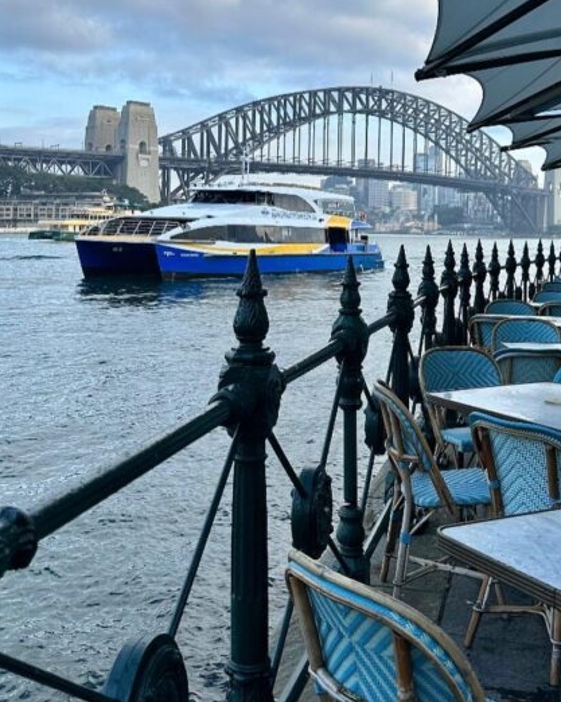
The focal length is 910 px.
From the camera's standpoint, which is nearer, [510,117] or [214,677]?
[214,677]

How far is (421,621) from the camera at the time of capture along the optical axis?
1555mm

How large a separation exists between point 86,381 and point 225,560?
1075 centimetres

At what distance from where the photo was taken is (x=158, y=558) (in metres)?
6.98

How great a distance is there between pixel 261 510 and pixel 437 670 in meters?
0.60

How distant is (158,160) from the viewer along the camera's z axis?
54.3 m

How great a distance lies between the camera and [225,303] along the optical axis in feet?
108

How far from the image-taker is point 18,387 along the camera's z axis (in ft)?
54.3

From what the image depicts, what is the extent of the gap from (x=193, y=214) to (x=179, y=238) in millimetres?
2643

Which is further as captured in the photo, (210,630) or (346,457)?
(210,630)

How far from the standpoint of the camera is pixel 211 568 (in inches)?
257

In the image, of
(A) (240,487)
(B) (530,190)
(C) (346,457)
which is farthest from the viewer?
(B) (530,190)

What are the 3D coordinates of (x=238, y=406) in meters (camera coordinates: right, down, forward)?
(-0.09, 0.11, 1.97)

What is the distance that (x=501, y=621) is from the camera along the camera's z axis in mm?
3364

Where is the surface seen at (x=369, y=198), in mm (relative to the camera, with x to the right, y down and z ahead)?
(6401, -10994, 64870)

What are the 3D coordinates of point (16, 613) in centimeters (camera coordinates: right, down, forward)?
(-163, 160, 602)

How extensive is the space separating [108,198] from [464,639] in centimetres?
4273

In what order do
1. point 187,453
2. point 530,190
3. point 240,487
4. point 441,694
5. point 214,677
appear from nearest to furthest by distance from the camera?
1. point 441,694
2. point 240,487
3. point 214,677
4. point 187,453
5. point 530,190

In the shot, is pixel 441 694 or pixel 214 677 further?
pixel 214 677

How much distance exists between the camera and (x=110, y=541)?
24.2 ft

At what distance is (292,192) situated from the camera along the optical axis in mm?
47639

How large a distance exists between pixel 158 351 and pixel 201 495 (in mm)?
12729

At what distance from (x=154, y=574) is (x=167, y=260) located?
34085 millimetres
